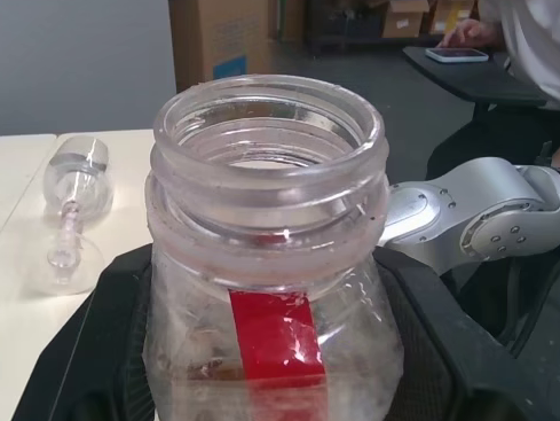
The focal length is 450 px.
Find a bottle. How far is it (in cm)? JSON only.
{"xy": [274, 352], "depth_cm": 6.5}
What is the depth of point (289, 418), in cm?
6.8
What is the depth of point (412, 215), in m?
0.260
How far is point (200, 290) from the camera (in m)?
0.070
